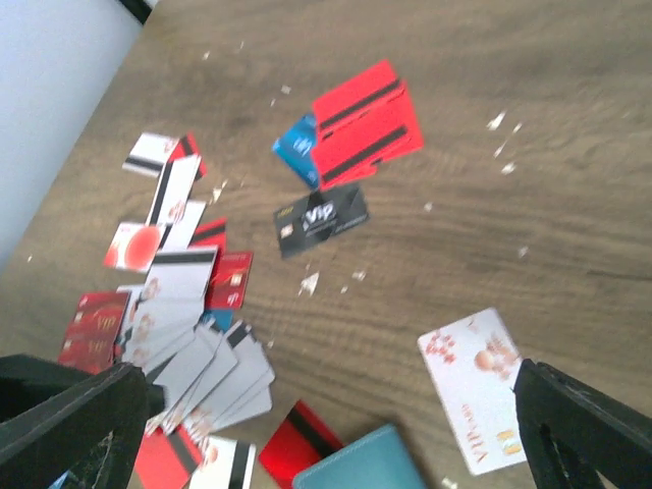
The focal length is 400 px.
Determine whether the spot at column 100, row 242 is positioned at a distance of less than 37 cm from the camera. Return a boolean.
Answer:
false
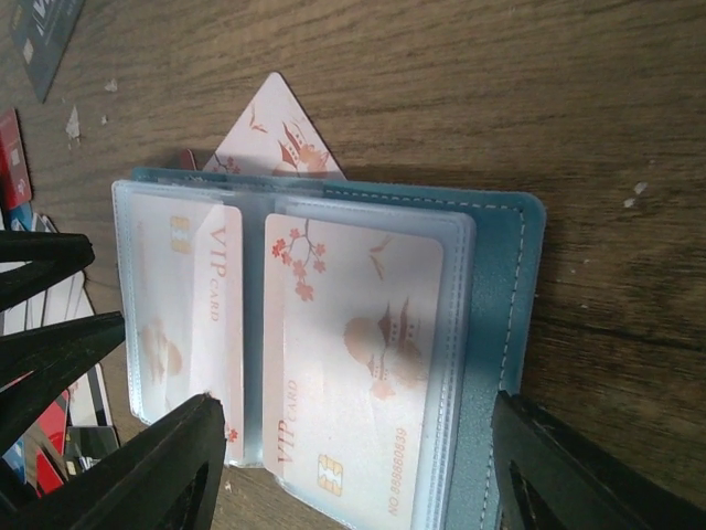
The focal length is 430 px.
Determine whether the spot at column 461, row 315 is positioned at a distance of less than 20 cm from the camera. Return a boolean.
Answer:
true
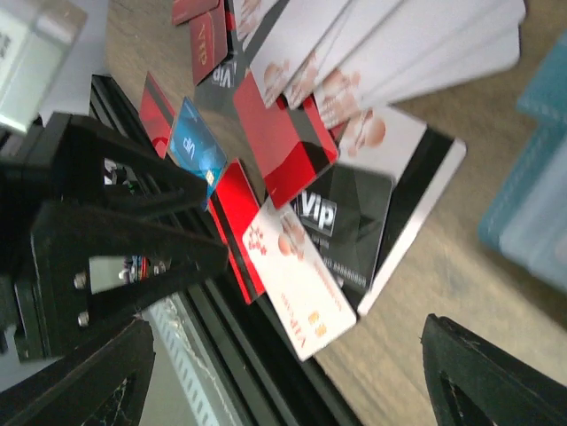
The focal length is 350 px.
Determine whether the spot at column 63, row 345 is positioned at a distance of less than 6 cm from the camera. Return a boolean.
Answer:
false
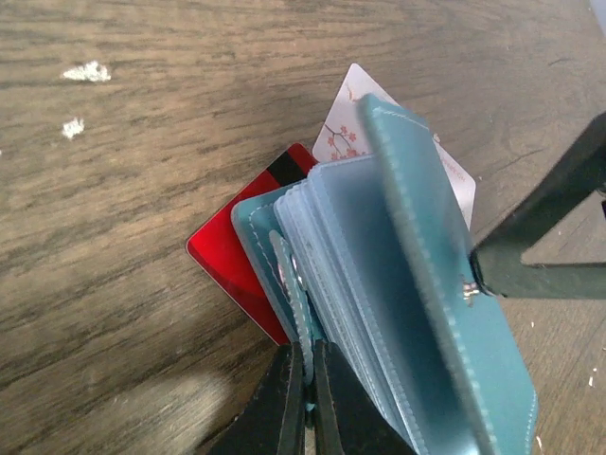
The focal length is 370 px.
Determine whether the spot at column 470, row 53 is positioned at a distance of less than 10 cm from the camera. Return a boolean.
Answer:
false
